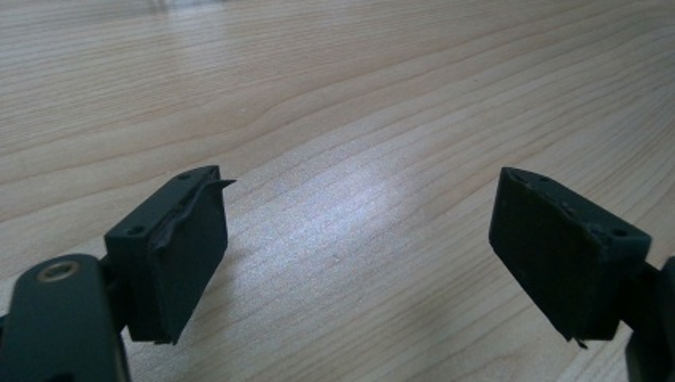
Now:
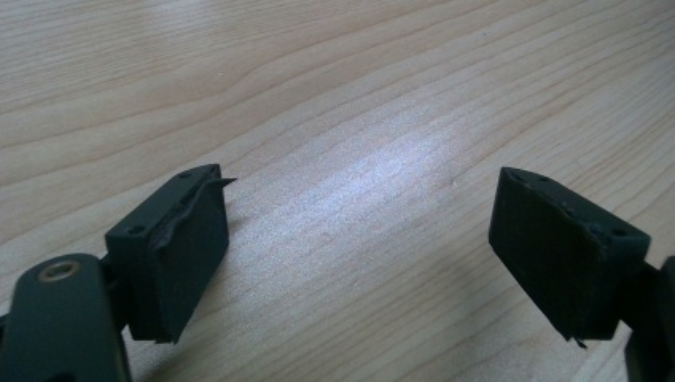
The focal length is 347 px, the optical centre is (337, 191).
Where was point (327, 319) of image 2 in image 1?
[335, 331]
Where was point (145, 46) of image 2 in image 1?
[178, 83]
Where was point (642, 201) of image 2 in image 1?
hidden
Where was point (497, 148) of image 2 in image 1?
[486, 183]
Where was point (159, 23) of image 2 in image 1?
[191, 62]
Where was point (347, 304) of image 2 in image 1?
[353, 318]
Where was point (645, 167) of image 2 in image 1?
[615, 203]
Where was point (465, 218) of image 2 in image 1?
[457, 245]
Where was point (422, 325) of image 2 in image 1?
[419, 339]
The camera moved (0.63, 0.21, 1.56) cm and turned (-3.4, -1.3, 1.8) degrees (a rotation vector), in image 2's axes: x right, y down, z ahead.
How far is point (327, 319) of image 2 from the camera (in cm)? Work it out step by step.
In image 1: (335, 331)
Lens distortion: small
With the camera's turn undone = (335, 331) rotated by (3.4, 1.3, -1.8) degrees = (347, 307)
Disparity in x = 347 - 327 = 20 px
Pixels from centre = 347 - 337 = 10 px
Depth = (focal length × move right - pixels from centre × move ahead) / disparity = (347 × 0.63 - 10 × 1.56) / 20 = (218.61 - 15.6) / 20 = 203.01 / 20 = 10.2 cm
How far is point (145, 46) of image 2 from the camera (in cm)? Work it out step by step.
In image 1: (178, 83)
Lens distortion: small
With the camera's turn undone = (178, 83) rotated by (3.4, 1.3, -1.8) degrees = (181, 66)
Disparity in x = 181 - 145 = 36 px
Pixels from centre = 181 - 337 = -156 px
Depth = (focal length × move right - pixels from centre × move ahead) / disparity = (347 × 0.63 - (-156) × 1.56) / 36 = (218.61 - (-243.36)) / 36 = 461.97 / 36 = 12.8 cm
